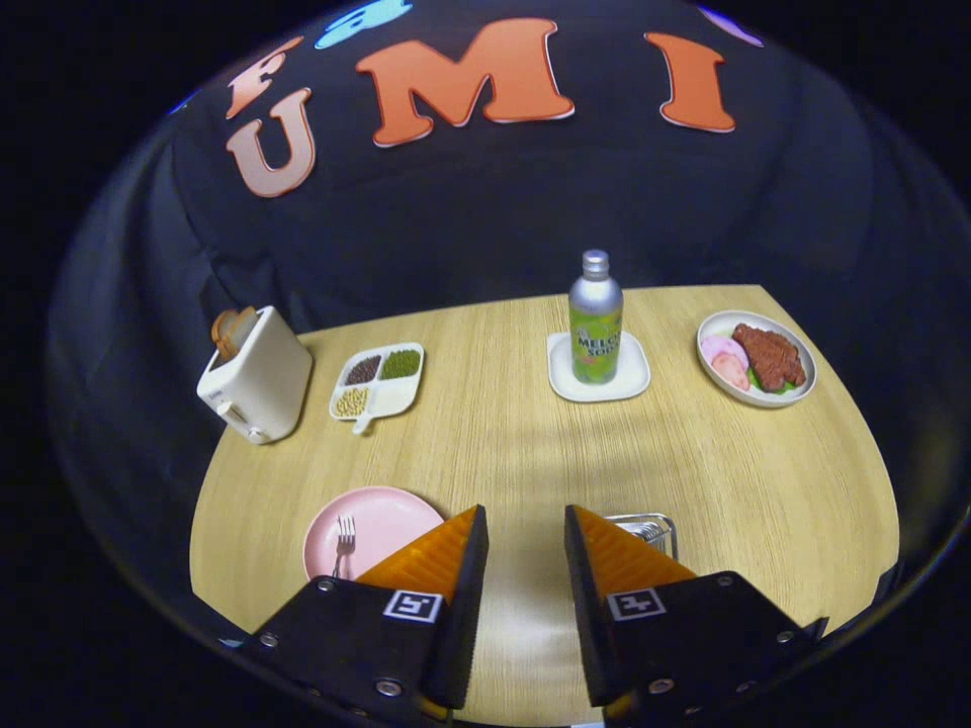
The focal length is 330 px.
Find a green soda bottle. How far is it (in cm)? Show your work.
Position in the image: (596, 299)
Edge pixels: (570, 316), (621, 316)
Apparent size = 621 - 570 = 51 px
Physical size ~ 5.5 cm
Depth = focal length * physical size / apparent size = 330 * 5.5 / 51 = 35.6 cm
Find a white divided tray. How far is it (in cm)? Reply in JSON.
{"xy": [389, 400], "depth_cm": 45.9}
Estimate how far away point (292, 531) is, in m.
0.321
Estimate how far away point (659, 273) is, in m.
0.619
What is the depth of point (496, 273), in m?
0.650
